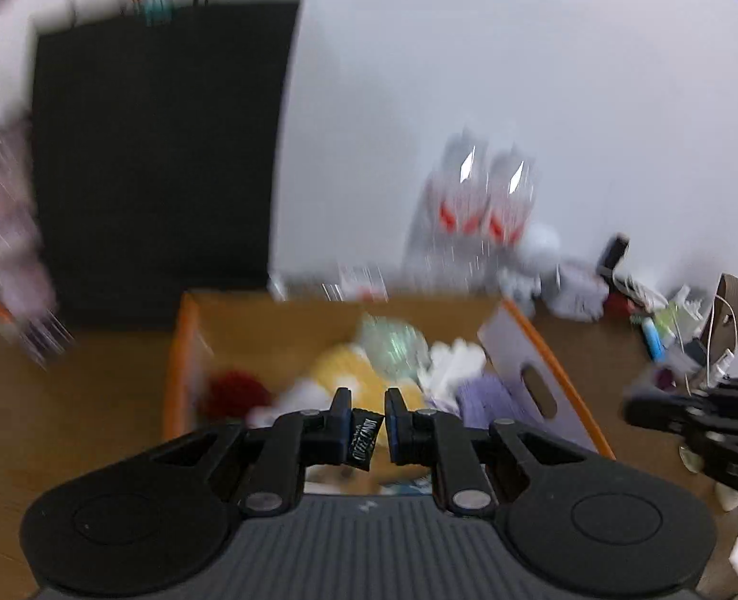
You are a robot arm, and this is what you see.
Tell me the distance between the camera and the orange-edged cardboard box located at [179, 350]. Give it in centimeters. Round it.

~23 cm

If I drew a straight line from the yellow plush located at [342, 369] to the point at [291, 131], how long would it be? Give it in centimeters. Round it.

~25 cm

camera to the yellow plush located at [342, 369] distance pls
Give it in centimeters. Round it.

~27 cm

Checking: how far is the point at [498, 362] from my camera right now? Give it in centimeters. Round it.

~38 cm

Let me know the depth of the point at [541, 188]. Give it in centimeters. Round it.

~44 cm

